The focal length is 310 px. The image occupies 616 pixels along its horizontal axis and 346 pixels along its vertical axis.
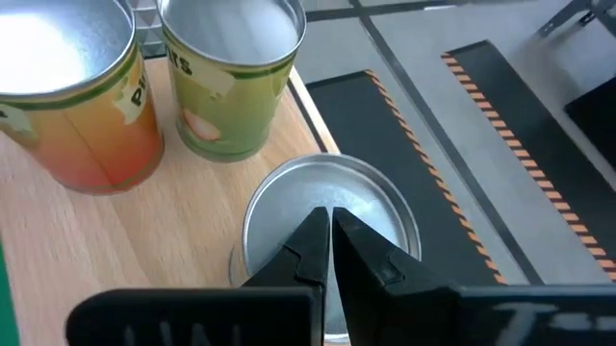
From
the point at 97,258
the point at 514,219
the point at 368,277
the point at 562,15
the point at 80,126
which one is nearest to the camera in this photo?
the point at 368,277

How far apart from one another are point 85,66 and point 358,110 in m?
1.295

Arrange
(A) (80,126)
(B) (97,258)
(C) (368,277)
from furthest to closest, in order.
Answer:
(B) (97,258), (A) (80,126), (C) (368,277)

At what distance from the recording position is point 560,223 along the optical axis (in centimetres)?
147.8

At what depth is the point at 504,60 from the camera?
1.858m

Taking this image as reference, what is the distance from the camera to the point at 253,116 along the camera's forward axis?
0.171 meters

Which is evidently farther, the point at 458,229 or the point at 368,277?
the point at 458,229

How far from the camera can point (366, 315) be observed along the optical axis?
7.1 centimetres

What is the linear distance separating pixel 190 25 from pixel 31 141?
0.267 feet

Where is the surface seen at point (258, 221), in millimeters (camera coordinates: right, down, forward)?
(-17, 17, 111)

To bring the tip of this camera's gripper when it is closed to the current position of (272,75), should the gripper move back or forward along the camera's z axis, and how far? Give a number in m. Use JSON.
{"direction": "forward", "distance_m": 0.036}

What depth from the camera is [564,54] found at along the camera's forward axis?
207.6 cm

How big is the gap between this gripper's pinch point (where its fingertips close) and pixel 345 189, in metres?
0.020

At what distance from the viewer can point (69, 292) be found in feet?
0.531

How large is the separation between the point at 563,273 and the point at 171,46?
1.782m

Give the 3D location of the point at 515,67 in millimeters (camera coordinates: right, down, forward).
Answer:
(1244, -632, 1858)

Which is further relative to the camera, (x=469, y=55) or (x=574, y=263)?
(x=469, y=55)

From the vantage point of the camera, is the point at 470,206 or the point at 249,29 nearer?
the point at 249,29

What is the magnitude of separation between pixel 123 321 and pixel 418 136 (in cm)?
148.5

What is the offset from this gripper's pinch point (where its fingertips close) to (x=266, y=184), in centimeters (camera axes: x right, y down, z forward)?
(-2.5, -1.5, 0.6)

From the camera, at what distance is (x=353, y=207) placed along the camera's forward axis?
123 millimetres

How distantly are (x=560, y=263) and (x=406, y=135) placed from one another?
2.936ft

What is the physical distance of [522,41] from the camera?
1997 mm

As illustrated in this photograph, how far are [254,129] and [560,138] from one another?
210.7cm

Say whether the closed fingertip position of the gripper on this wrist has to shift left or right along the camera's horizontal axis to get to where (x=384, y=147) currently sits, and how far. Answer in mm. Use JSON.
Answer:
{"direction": "right", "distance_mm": 313}

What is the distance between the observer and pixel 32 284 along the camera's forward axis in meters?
0.158

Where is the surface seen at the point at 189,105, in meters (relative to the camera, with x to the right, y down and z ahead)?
(-0.061, -0.036, 0.163)
